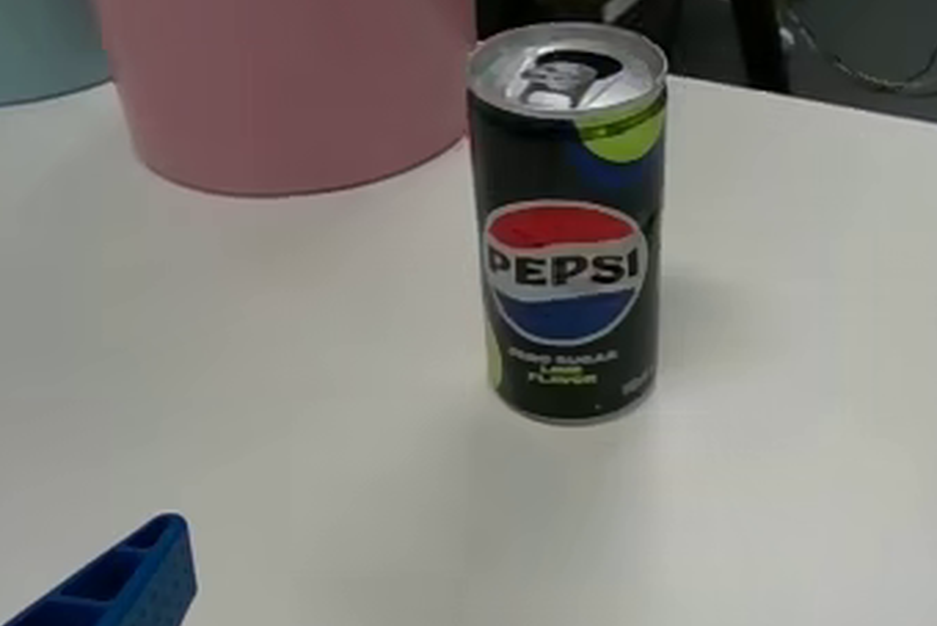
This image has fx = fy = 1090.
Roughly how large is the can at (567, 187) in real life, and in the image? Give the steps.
Actual span ≈ 11.2 cm
Endpoints: (567, 26), (567, 420)
Span in the image = 420 - 26 = 394 px
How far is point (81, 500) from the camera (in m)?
0.290
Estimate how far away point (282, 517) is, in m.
0.285
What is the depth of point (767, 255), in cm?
38.5
